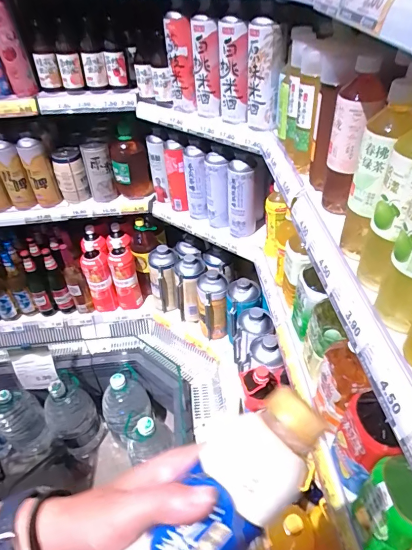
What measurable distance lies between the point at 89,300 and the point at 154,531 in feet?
4.323

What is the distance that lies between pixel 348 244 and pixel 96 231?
3.605 feet

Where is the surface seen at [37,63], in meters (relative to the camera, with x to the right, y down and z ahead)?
(-0.444, -0.556, 0.997)

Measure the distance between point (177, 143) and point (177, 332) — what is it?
701mm

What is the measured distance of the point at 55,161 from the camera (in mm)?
1215

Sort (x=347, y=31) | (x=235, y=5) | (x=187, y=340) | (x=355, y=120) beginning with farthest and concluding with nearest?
(x=187, y=340), (x=235, y=5), (x=347, y=31), (x=355, y=120)

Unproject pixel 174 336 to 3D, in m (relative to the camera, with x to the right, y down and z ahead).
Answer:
(-0.122, 0.239, 1.473)

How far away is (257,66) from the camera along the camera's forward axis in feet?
2.598

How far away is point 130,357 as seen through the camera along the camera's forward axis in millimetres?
1454

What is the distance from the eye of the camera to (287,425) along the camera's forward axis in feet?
0.770

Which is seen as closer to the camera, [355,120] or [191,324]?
[355,120]

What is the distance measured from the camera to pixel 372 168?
427 millimetres

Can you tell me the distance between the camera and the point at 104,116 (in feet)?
3.725

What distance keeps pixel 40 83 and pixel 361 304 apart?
3.568 feet

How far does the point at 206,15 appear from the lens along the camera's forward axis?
81.0cm

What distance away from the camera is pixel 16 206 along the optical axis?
1.297m

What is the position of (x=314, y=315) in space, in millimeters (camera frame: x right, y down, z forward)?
(198, 73, 689)

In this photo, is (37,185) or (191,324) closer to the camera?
(37,185)

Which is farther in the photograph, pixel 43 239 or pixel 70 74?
pixel 43 239

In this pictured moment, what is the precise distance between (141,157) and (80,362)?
0.777 meters

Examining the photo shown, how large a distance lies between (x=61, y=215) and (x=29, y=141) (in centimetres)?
25.1

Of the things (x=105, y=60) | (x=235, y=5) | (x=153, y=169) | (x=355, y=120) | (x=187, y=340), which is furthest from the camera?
(x=187, y=340)

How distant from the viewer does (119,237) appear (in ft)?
4.732
